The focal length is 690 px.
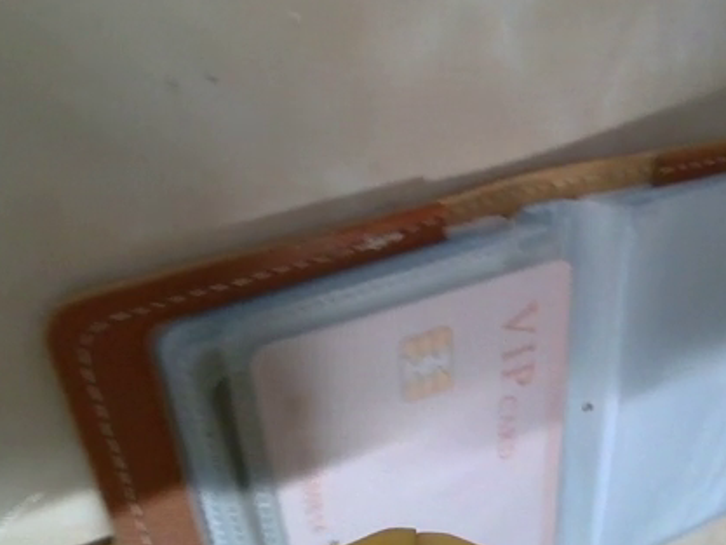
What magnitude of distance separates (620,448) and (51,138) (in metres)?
0.12

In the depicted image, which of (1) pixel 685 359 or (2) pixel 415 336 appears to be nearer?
(2) pixel 415 336

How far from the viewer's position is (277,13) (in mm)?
87

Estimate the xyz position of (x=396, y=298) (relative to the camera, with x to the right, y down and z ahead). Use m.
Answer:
(0.005, 0.004, 0.099)

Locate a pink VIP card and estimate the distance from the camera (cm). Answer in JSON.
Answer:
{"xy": [423, 415], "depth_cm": 10.9}

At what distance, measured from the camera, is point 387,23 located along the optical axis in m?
0.10

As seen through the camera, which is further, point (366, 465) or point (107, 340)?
point (366, 465)

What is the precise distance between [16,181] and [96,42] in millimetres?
18

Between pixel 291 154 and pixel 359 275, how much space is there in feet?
0.06

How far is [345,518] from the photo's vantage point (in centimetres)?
11.0

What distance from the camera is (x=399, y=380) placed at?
0.343ft

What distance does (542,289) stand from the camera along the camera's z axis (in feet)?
0.36

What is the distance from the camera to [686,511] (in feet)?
0.50

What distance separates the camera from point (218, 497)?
0.10 meters

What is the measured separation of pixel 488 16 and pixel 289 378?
0.196 feet

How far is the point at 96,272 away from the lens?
0.09m

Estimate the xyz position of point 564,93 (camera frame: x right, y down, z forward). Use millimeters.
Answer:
(34, -30, 113)

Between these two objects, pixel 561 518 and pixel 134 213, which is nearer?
pixel 134 213
